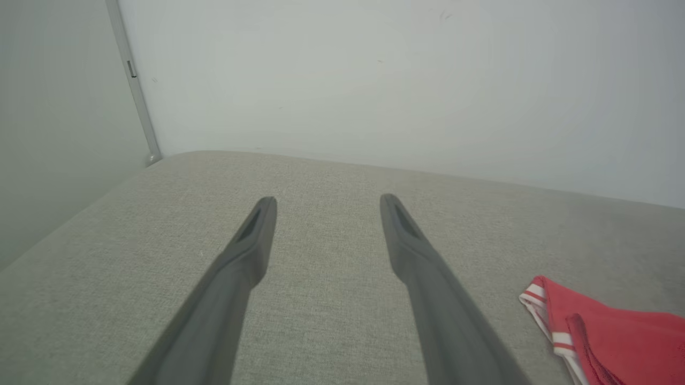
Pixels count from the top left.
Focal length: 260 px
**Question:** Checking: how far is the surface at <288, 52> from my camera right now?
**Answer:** Looks like 55.3cm.

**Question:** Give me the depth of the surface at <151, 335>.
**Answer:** Roughly 19.3cm.

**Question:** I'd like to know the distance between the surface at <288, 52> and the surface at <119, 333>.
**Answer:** Around 53.7cm.

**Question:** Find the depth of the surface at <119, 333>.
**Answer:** Close to 19.2cm.

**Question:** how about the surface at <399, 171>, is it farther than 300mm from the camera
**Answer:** Yes

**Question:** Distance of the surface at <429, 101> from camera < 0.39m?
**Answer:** No

